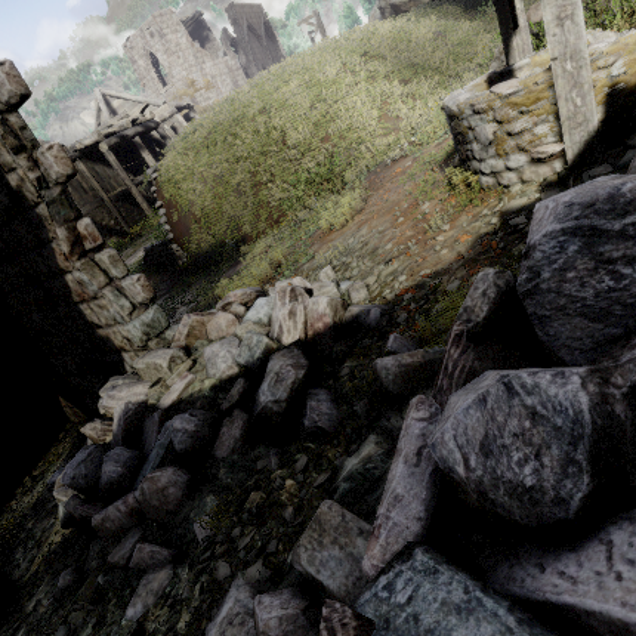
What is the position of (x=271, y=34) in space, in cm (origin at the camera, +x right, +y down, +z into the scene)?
(-481, -2889, 5099)

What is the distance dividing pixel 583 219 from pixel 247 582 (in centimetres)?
274

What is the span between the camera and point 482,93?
4.74 meters

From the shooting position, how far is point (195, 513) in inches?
148

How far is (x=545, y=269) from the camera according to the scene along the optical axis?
2090 millimetres

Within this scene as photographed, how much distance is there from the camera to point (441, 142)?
784 cm

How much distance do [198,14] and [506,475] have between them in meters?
47.7

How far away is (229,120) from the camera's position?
13.2m

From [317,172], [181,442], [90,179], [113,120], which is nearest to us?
[181,442]

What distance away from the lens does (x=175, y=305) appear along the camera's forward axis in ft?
41.7

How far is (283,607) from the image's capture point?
2.30 meters

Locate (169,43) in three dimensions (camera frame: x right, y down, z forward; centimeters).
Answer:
(-1140, -2086, 3794)

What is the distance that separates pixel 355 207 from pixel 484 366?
18.4 ft

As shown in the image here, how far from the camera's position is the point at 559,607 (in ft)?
4.49

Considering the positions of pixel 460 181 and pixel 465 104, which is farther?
pixel 460 181

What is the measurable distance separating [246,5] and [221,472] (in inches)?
2081

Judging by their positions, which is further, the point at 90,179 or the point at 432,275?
the point at 90,179

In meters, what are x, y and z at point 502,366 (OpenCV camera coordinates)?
(0.92, 0.25, 2.36)

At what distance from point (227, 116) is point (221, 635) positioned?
13.1 m

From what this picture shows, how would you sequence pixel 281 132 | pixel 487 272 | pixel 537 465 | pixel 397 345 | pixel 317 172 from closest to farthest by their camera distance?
pixel 537 465, pixel 487 272, pixel 397 345, pixel 317 172, pixel 281 132

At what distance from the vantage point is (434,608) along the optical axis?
152cm

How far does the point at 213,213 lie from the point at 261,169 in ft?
7.48

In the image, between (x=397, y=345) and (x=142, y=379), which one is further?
(x=142, y=379)
